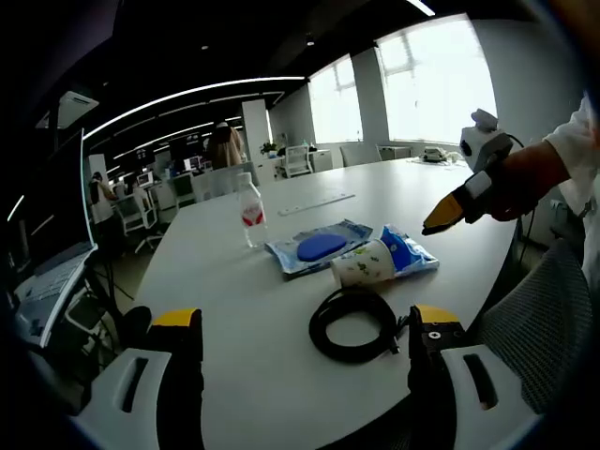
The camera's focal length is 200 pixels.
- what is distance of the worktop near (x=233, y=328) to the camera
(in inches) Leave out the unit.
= 9.6
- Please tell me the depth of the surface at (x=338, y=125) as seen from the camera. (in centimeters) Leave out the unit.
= 375.6
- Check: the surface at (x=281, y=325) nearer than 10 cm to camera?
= No
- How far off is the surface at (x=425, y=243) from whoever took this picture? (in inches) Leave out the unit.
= 14.6
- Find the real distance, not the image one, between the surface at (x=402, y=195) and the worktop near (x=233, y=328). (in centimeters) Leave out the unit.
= 67.9
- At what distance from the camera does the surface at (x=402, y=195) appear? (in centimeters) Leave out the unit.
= 67.1
